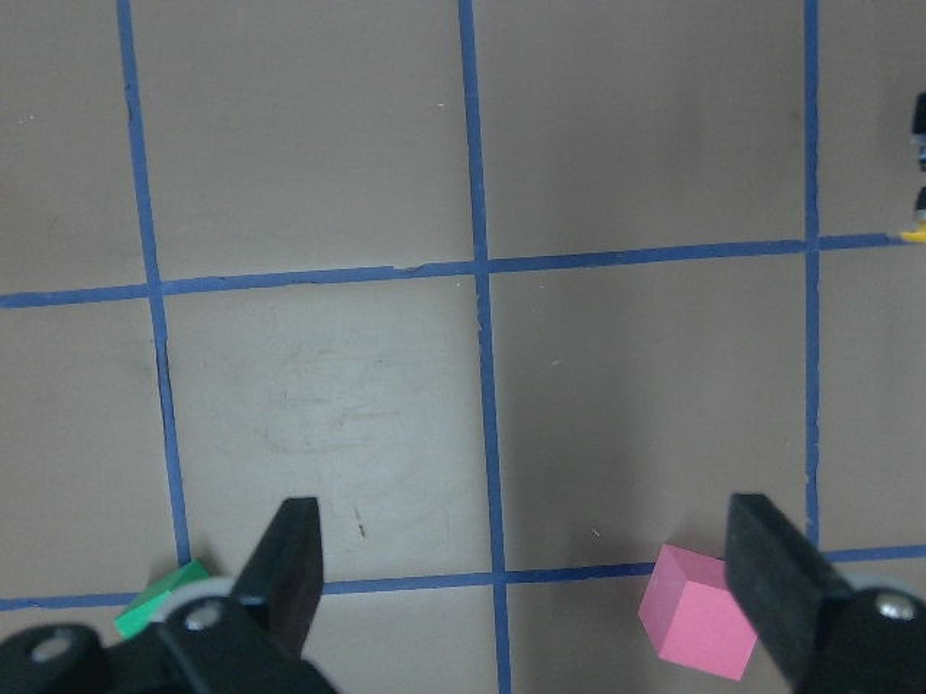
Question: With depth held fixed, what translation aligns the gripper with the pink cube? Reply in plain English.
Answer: 5.3 in right and 8.3 in down, roughly.

